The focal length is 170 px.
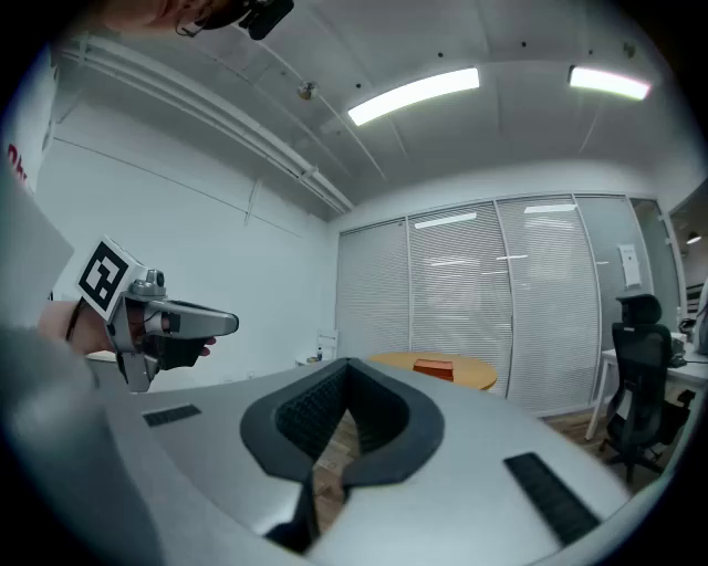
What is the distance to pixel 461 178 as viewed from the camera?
1.83m

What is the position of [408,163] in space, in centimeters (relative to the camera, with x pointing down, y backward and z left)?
(-186.4, -229.8, -88.0)

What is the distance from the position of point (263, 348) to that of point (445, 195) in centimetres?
301.0

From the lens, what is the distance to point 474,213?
5.595 ft

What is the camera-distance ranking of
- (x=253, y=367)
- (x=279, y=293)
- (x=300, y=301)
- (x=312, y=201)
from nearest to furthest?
(x=253, y=367), (x=279, y=293), (x=300, y=301), (x=312, y=201)

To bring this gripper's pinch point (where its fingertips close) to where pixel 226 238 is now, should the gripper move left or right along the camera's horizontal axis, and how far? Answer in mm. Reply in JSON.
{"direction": "left", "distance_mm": 1353}

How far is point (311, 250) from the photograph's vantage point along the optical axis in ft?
8.37

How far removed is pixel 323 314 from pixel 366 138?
291.2 centimetres

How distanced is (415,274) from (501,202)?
142.7cm

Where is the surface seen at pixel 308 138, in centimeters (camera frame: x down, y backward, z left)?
(-217.8, -209.5, 71.0)

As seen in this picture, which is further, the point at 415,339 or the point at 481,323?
the point at 415,339

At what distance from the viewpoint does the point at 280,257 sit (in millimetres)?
2084

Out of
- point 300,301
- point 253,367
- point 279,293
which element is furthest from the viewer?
point 300,301

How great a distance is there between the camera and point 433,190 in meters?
2.03

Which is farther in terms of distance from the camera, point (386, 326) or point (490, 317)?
point (386, 326)

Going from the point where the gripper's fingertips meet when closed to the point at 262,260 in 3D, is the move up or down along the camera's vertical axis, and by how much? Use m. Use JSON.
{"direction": "up", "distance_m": 0.278}

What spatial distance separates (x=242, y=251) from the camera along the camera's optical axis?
1.66 meters

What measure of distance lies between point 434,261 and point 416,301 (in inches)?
20.66

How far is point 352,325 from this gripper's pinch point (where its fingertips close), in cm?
228.3

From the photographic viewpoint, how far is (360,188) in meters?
2.72

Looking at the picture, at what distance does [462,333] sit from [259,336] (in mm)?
2285

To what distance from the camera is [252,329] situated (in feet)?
5.51

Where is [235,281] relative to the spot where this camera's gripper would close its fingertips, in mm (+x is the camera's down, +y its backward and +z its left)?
(-28, -1461, 1262)

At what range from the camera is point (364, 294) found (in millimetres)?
2304

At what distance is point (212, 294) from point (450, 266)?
2.56 m

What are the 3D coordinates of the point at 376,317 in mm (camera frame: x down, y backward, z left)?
(510, -2145, -298)

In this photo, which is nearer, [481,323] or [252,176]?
[481,323]
